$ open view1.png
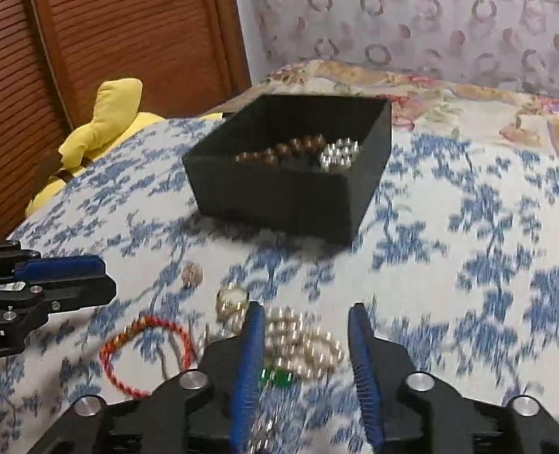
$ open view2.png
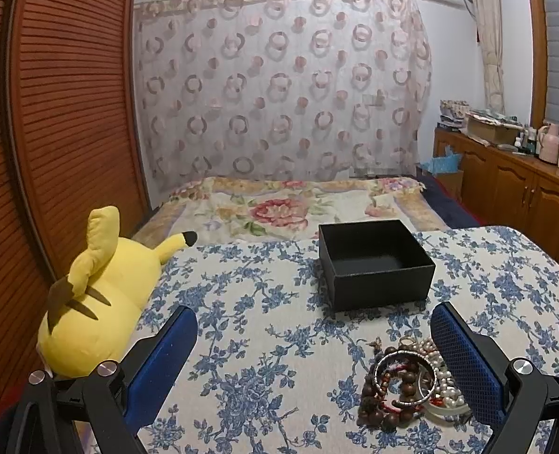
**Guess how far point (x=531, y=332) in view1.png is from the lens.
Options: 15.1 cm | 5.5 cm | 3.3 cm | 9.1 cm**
15.1 cm

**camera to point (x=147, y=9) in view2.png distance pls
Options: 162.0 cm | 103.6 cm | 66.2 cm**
162.0 cm

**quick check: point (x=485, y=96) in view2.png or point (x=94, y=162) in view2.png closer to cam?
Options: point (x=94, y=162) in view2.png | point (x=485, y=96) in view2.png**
point (x=94, y=162) in view2.png

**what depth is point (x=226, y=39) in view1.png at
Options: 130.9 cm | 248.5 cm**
130.9 cm

